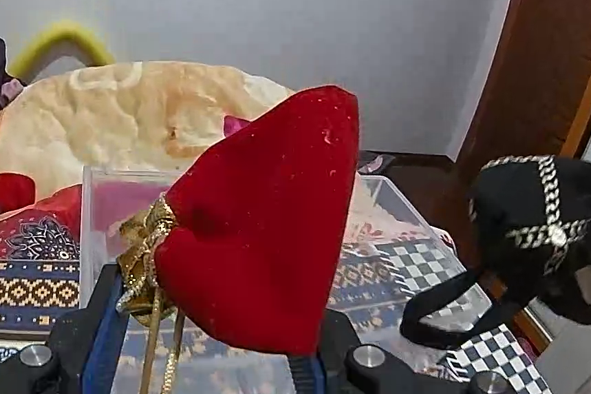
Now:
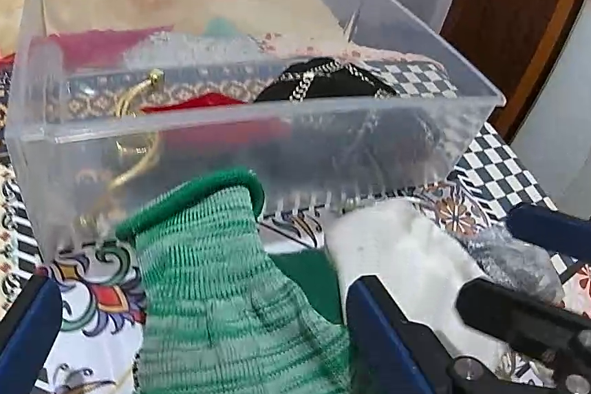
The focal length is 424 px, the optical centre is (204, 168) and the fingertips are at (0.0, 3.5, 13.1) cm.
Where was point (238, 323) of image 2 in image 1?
out of view
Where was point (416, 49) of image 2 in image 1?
[425, 224]
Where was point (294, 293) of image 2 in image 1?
out of view
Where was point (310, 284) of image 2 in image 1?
out of view
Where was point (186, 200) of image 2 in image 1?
out of view
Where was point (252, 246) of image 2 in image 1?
out of view
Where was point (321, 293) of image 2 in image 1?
out of view
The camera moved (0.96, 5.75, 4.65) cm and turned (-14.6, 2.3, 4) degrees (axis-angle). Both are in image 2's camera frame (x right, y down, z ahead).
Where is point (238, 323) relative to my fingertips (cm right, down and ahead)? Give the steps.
Same point in image 1: out of view, so can't triangulate
Depth by eye ≈ 11.4 cm
Right of the camera ≈ 1.0 cm
Down from the camera ≈ 4.4 cm
From the fingertips = (right, down, depth) - fingertips = (1.0, 4.4, 11.4) - (0.0, 3.5, 13.1) = (1.0, 0.9, -1.7) cm
Is that point where the fingertips would close? yes
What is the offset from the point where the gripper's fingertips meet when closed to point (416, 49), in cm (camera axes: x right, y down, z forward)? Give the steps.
Same point in image 1: (425, 224)
Lens distortion: too large to triangulate
Depth by eye ≈ 26.4 cm
Right of the camera ≈ 15.0 cm
Down from the camera ≈ -8.4 cm
From the fingertips = (right, down, depth) - fingertips = (15.0, -8.4, 26.4) - (0.0, 3.5, 13.1) = (15.0, -11.9, 13.3) cm
Is that point where the fingertips would close? no
